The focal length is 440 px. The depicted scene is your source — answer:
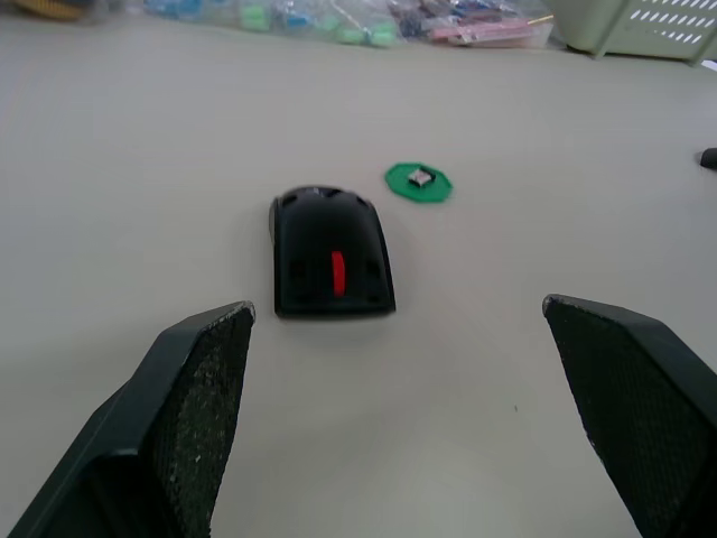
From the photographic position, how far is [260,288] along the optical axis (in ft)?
0.684

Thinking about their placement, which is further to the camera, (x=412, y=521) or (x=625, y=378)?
(x=412, y=521)

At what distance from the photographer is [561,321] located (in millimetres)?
97

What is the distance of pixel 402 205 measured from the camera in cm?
27.7

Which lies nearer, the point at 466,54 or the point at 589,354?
the point at 589,354

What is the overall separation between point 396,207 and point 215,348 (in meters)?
0.209

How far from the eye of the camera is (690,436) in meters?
0.060

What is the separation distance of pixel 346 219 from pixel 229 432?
15.8cm

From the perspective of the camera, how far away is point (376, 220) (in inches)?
9.50

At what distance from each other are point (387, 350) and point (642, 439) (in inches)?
5.11

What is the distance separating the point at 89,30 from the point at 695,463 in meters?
0.522

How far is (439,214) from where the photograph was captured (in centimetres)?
27.7

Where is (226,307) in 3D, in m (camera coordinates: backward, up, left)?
(-0.096, -0.008, 0.029)

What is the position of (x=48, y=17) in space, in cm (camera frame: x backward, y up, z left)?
(-41.4, 24.5, 29.6)

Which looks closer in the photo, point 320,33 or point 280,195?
point 280,195

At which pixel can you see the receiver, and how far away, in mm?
(420, 176), 299 mm

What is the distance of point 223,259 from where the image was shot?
21.8 centimetres

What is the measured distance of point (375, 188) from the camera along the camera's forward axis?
28.6 cm
